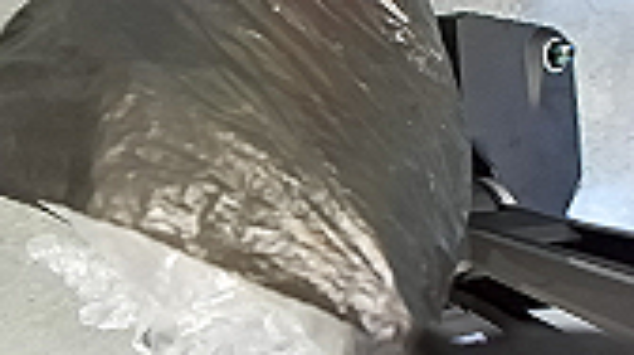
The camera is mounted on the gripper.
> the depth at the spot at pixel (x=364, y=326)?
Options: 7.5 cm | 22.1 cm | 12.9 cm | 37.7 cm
12.9 cm
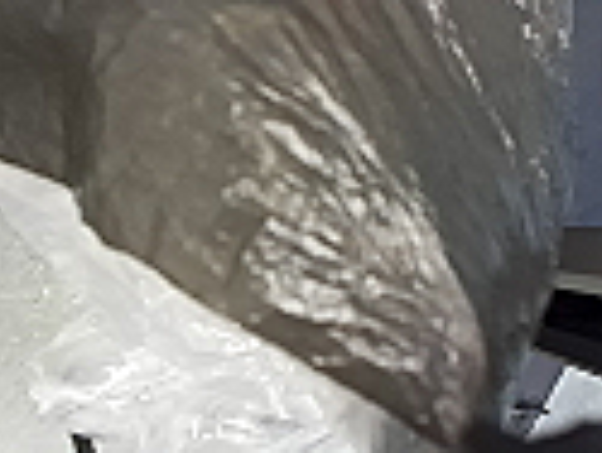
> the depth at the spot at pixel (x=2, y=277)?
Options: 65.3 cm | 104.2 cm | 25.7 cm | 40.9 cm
65.3 cm
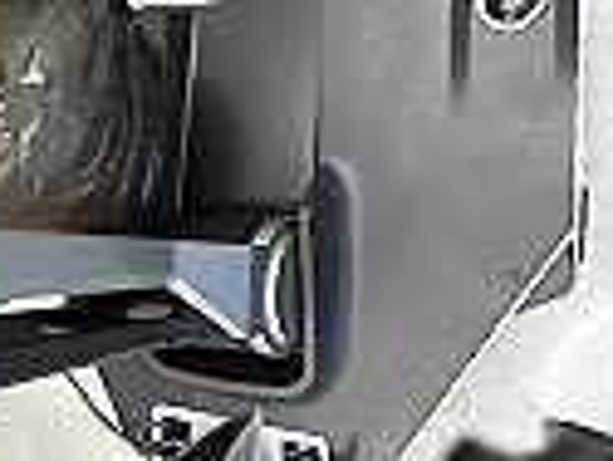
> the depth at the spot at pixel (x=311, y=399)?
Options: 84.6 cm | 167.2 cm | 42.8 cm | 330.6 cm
42.8 cm
